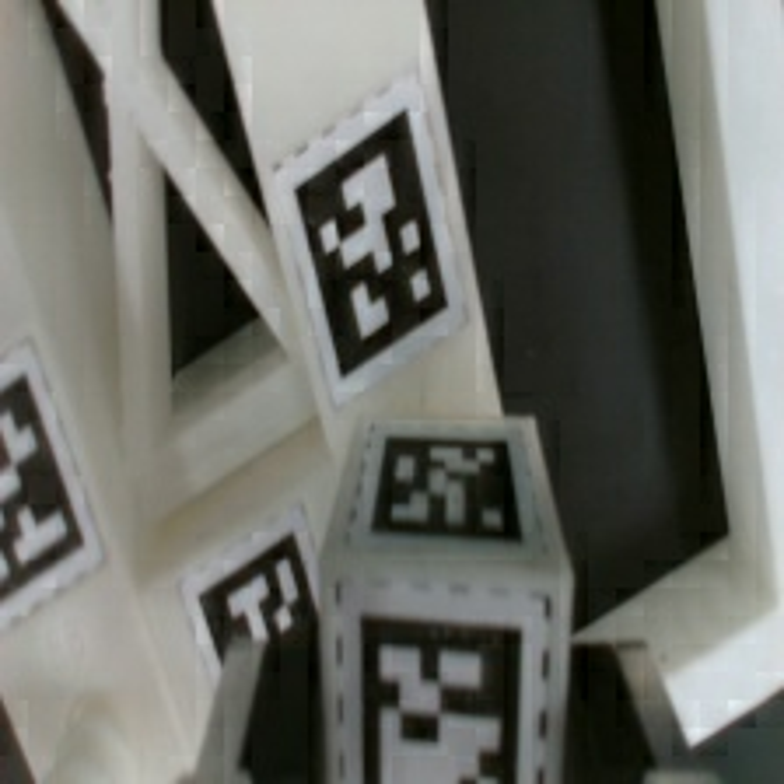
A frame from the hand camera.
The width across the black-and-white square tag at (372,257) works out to 3.7 centimetres.
